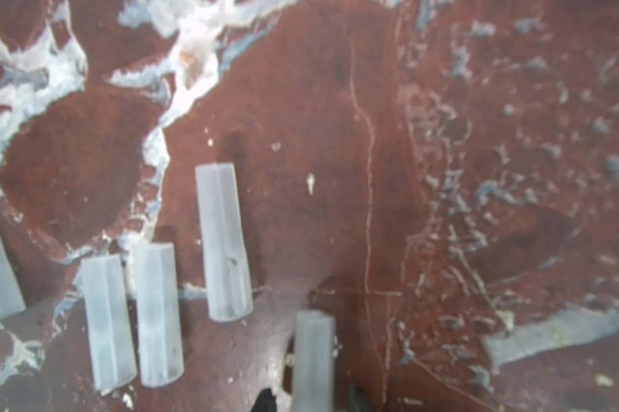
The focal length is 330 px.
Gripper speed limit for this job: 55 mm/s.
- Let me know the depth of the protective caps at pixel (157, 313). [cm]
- The camera is 10.2 centimeters from the protective caps at pixel (157, 313).
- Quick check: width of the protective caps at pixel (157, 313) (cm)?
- 1.3 centimeters, roughly.
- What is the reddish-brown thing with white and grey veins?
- It is a marbled, stone-like surface that the pieces are lying on.
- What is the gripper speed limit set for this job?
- The gripper speed limit is 55 mm/s.
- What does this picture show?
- Several translucent whitish plastic tube-like pieces lie on a reddish-brown marbled surface, with dark gripper tips at the bottom edge around one of them.
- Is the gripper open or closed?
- Open, around a translucent piece
